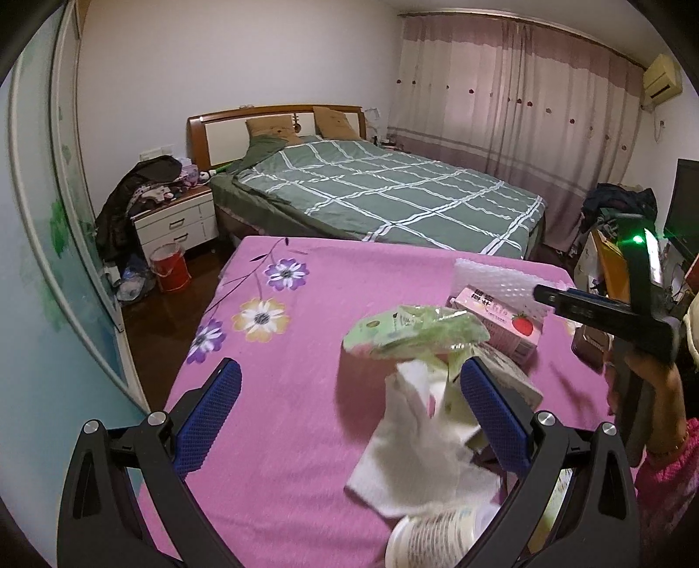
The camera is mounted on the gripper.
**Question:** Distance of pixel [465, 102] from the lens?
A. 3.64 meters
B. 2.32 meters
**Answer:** B

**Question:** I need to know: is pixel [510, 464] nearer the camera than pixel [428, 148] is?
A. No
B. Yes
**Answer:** B

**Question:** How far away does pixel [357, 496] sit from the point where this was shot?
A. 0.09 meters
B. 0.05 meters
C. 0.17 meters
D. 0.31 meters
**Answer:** C

